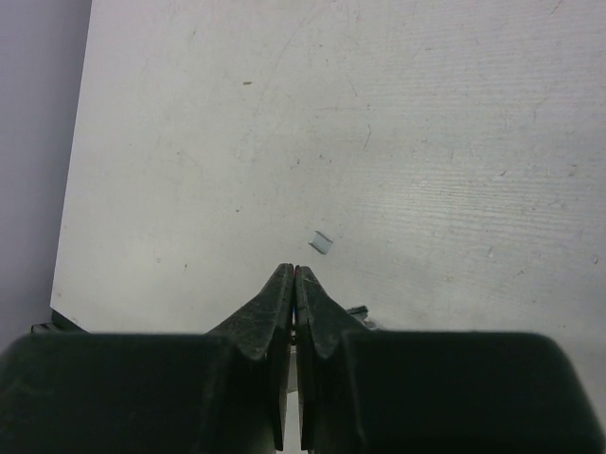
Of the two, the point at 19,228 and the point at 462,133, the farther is the point at 19,228.
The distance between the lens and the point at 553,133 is 22.4 cm.
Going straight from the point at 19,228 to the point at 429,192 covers 66.8 cm.
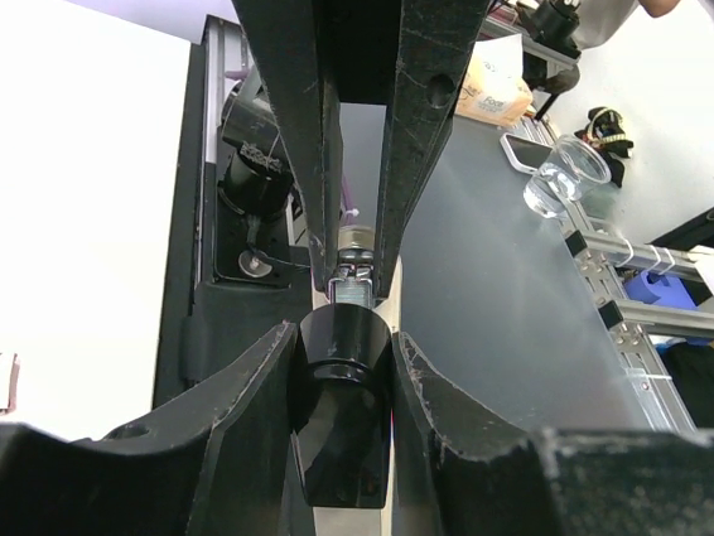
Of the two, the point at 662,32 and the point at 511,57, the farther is the point at 662,32.
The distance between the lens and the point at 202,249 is 43.7 cm.
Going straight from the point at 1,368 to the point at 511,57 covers 77.7 cm.
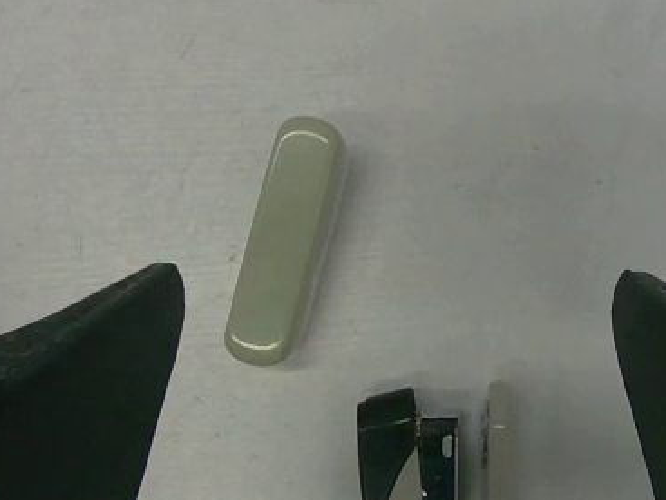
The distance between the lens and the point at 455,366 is 32.7 cm.
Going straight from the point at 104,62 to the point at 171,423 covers 17.5 cm.
